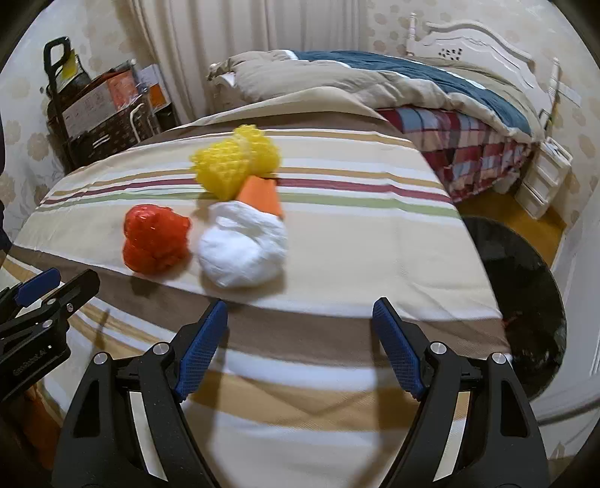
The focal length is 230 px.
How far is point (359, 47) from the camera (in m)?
1.661
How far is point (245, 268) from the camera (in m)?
0.120
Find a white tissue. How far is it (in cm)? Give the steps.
Position in the image: (242, 249)
Edge pixels: (231, 287), (254, 208)
Apparent size = √((254 - 231)² + (287 - 208)²) = 82 px
Physical size ≈ 4.6 cm
Distance from the camera = focal length × physical size / apparent size = 230 × 4.6 / 82 = 12.9 cm
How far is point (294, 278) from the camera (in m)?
0.142
